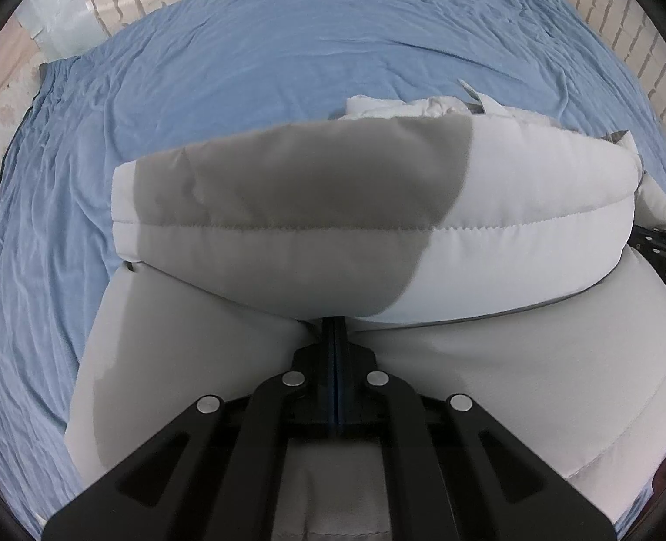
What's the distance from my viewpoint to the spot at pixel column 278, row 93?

approx. 244 mm

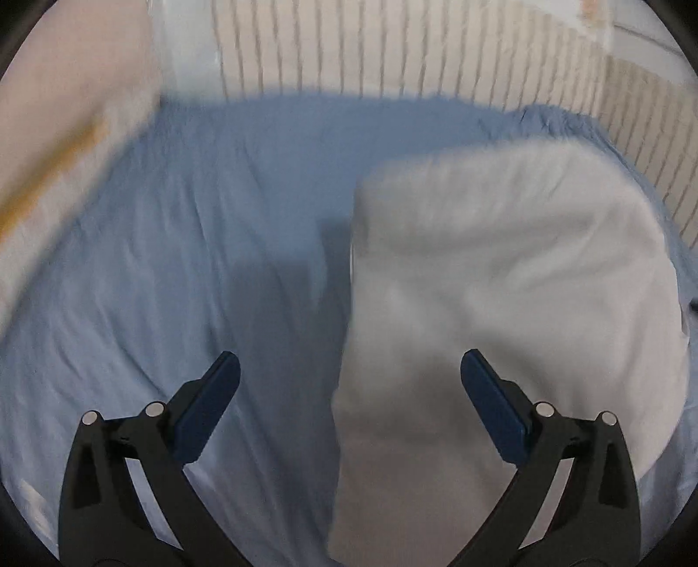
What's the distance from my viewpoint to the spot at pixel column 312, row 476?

approx. 176 mm

